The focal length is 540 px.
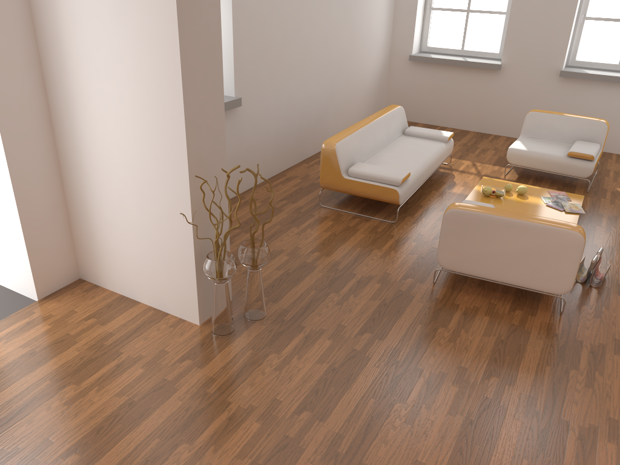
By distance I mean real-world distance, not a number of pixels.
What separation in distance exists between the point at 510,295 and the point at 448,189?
83.1 inches

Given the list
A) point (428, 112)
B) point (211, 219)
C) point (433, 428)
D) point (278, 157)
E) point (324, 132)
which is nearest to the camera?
point (433, 428)

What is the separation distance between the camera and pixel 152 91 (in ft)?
9.62

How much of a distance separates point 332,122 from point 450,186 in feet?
6.32

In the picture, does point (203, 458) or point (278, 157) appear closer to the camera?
point (203, 458)

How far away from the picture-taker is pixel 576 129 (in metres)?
6.23

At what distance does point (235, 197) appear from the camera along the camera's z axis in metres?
5.44

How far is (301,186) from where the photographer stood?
577cm

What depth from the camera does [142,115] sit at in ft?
9.95

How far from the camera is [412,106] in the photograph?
8376 mm

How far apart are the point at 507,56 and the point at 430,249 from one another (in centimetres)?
426

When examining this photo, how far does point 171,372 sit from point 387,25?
6.43 m

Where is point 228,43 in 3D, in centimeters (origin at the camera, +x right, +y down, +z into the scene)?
(-74, -172, 489)

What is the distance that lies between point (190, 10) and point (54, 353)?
2.11 meters

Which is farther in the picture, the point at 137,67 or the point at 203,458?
the point at 137,67

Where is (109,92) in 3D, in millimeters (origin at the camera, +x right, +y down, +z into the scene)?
(-1156, -808, 3094)

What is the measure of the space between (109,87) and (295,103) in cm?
324

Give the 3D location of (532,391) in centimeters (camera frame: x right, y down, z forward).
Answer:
(125, 90, 303)

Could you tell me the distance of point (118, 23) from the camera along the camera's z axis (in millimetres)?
2868

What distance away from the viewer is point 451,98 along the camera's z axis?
8.03 meters

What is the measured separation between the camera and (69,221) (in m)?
3.75

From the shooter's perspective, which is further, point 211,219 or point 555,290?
point 555,290

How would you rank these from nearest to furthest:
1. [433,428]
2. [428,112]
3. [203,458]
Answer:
[203,458] < [433,428] < [428,112]
